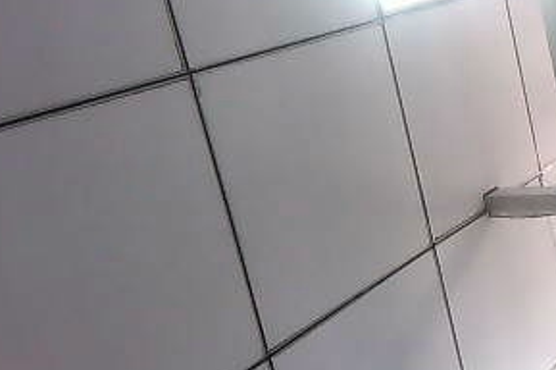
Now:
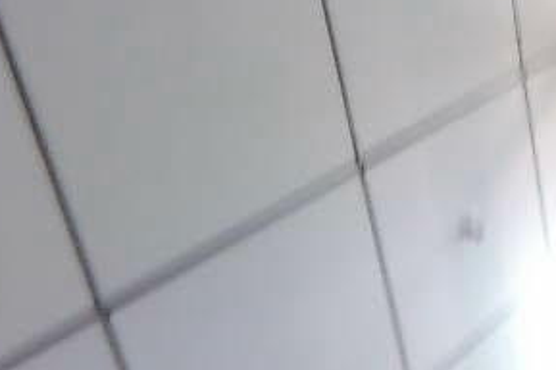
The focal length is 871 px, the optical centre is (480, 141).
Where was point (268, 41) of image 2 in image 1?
[165, 236]
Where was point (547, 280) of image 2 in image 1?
out of view
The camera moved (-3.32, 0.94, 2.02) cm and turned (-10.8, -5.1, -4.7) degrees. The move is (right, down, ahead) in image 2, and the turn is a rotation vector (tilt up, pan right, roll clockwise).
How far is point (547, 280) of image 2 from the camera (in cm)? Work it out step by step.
Same point in image 1: out of view, so can't triangulate
Depth: about 223.8 cm
